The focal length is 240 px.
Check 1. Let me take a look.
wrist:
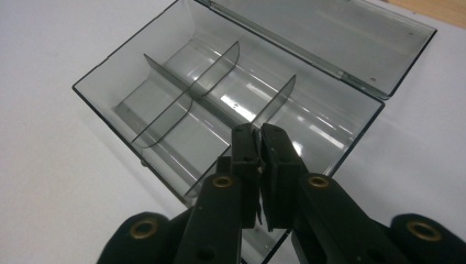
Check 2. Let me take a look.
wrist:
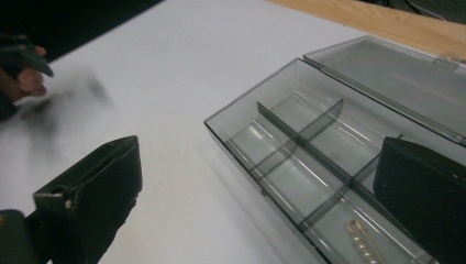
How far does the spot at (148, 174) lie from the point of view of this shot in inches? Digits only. 10.3
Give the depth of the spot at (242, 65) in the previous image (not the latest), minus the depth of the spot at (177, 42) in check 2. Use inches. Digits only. -8.1
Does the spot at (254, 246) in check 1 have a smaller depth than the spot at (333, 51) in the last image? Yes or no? yes
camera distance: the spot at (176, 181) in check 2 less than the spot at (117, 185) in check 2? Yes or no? no
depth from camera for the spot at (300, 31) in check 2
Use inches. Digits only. 14.0
